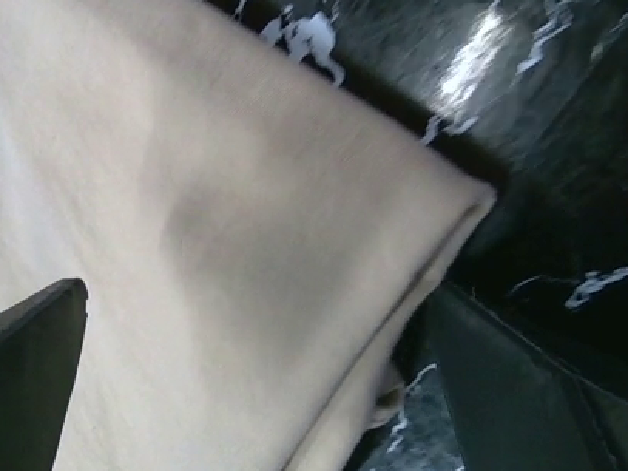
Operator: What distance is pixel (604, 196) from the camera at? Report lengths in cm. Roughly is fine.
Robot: 13 centimetres
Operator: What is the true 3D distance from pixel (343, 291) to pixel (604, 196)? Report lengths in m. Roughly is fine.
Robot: 0.06 metres
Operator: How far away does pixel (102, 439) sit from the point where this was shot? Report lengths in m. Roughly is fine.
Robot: 0.23 metres
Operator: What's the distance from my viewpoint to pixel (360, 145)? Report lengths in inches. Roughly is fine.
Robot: 5 inches
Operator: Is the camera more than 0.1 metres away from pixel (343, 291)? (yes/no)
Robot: yes
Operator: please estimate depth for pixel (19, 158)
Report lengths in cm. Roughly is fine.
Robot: 21 centimetres
